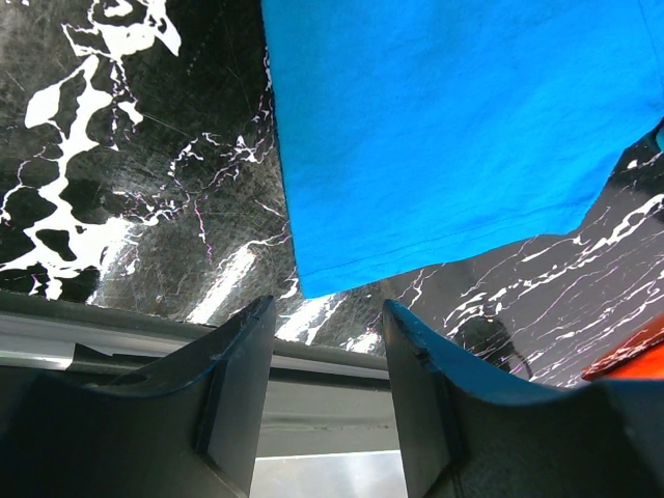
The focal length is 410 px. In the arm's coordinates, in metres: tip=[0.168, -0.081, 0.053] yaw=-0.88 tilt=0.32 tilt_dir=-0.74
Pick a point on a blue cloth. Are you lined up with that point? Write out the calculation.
Blue cloth: at (452, 130)
Going straight down, the gripper lands at: (298, 228)
Offset right in the picture ≈ 0.065 m
Offset up in the picture ≈ 0.037 m
Picture right, in the arm's axes = (cos(yaw), sin(yaw)) = (cos(-0.88), sin(-0.88)) = (0.637, -0.771)
Picture up, in the arm's axes = (-sin(yaw), cos(yaw)) = (0.771, 0.637)
Move = offset right × picture right + offset up × picture up = 0.065 × (0.637, -0.771) + 0.037 × (0.771, 0.637) = (0.070, -0.027) m
Goal = tip + move = (0.168, -0.081) + (0.070, -0.027) = (0.238, -0.108) m
Distance to move = √(0.070² + (-0.027)²) = 0.075 m
Lined up (within 0.02 m)? 0.075 ≥ 0.02, so no
